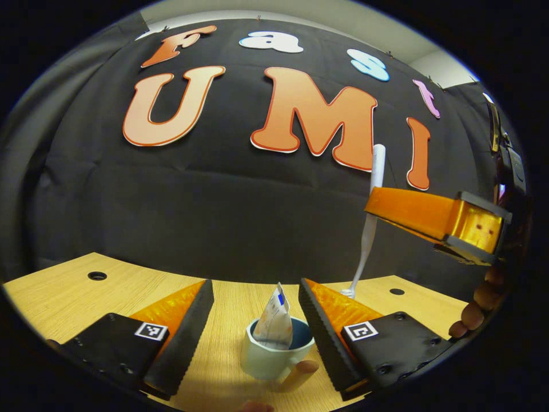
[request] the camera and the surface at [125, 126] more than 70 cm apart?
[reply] no
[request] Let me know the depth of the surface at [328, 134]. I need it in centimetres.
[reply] Along the camera's viewing axis, the surface at [328, 134] is 46 cm out.
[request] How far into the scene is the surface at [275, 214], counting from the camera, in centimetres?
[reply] The distance from the camera to the surface at [275, 214] is 48 cm.
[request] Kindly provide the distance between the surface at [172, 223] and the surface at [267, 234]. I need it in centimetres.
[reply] The surface at [172, 223] and the surface at [267, 234] sit about 27 cm from each other.
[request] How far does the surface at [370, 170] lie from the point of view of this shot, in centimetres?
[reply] From the lens, the surface at [370, 170] is about 51 cm away.
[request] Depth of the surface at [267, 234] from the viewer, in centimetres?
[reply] Seen from the camera, the surface at [267, 234] lies at a depth of 49 cm.
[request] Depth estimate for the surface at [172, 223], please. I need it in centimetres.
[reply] The surface at [172, 223] is at a depth of 44 cm.
